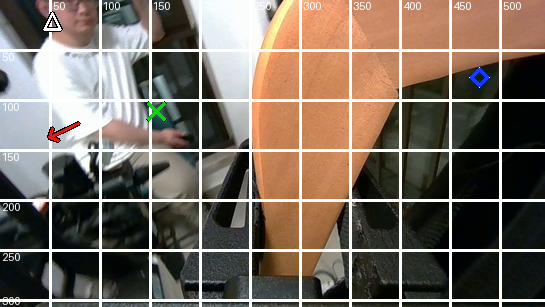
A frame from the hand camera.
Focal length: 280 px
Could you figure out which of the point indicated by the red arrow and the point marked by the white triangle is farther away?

The point indicated by the red arrow sits farther back.

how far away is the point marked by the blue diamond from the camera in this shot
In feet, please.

The camera is 2.2 ft from the point marked by the blue diamond.

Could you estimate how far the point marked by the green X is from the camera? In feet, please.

It's 4.6 ft away.

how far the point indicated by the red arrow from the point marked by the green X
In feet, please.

Approximately 1.6 ft.

